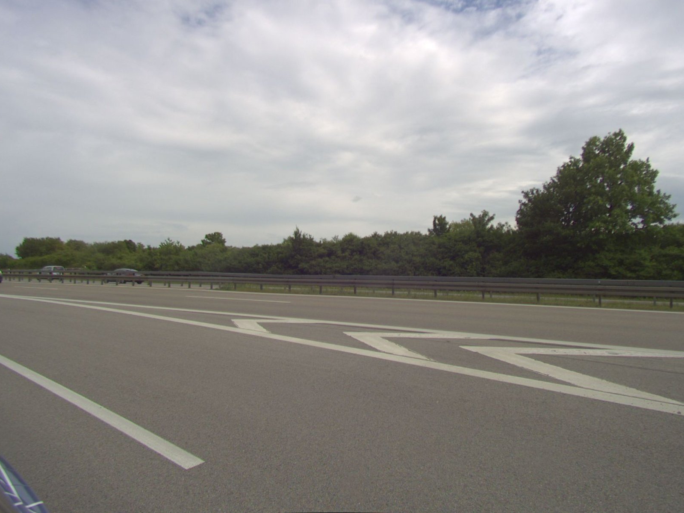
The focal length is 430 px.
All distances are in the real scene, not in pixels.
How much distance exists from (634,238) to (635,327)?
2806 cm

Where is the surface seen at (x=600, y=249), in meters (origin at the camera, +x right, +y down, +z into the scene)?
(20.02, -0.50, 33.28)

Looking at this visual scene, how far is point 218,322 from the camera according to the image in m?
10.6

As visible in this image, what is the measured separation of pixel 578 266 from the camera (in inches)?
1268

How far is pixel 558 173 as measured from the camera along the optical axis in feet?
115

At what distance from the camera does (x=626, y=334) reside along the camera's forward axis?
8.47 metres

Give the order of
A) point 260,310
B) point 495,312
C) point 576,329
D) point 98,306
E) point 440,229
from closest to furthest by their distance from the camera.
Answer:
1. point 576,329
2. point 495,312
3. point 260,310
4. point 98,306
5. point 440,229

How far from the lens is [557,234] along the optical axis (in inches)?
1309

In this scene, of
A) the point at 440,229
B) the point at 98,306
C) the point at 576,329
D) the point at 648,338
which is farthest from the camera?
the point at 440,229

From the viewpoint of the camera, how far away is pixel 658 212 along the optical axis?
33704 millimetres

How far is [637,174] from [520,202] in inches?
342

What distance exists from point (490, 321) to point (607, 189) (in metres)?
30.2

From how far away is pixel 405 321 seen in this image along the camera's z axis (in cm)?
1039

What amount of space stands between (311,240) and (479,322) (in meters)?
36.8

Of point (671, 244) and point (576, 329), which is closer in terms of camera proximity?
point (576, 329)

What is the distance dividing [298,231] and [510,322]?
125 ft

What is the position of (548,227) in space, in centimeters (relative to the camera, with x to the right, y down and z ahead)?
(1572, -213, 3270)

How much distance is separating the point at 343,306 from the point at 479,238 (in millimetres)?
28275

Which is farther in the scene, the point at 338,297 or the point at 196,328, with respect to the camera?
the point at 338,297

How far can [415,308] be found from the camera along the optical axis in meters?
14.0

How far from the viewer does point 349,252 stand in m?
45.0

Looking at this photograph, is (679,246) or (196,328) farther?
(679,246)

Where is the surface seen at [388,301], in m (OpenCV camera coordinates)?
(1.83, 1.74, 16.96)
